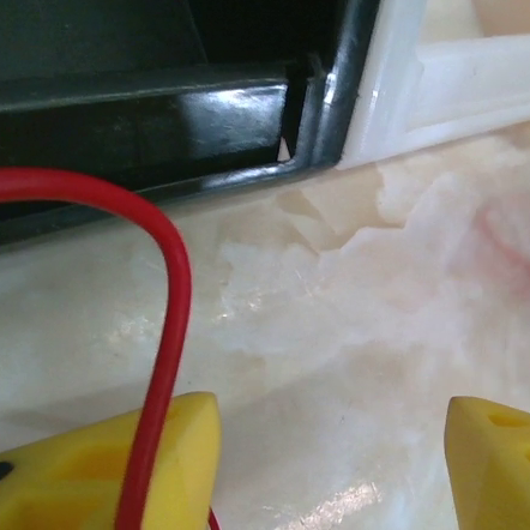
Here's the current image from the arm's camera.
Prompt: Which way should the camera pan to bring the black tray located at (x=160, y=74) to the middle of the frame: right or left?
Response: Left.

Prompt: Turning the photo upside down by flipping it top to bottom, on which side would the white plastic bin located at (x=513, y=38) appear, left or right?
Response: Right.

